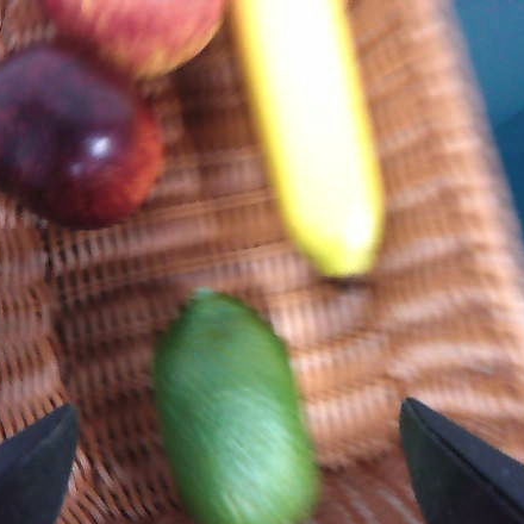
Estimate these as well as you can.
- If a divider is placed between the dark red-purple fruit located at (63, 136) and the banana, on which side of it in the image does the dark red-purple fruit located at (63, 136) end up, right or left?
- left
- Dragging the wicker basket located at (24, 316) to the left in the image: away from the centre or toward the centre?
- away from the centre
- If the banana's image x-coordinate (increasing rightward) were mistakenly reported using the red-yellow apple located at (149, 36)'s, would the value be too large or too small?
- too small
